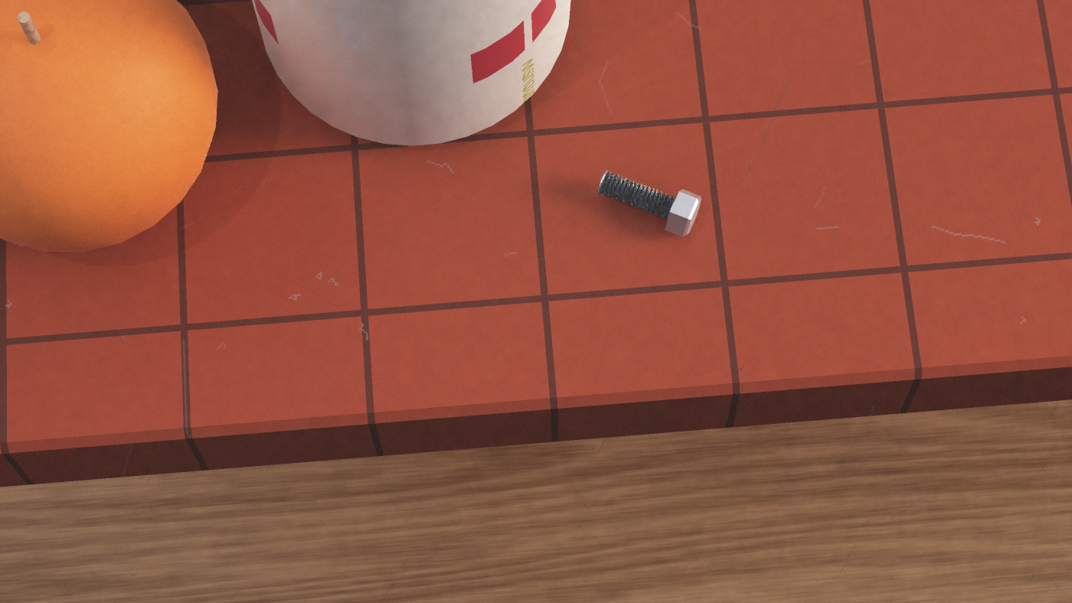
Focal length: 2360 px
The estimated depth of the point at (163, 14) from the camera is 50.3 centimetres.
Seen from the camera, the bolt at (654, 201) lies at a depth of 53.3 centimetres.
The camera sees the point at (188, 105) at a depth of 50.2 centimetres.
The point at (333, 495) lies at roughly 115.9 centimetres from the camera.
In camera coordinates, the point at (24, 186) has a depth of 49.1 centimetres.
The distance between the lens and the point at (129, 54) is 49.2 centimetres.
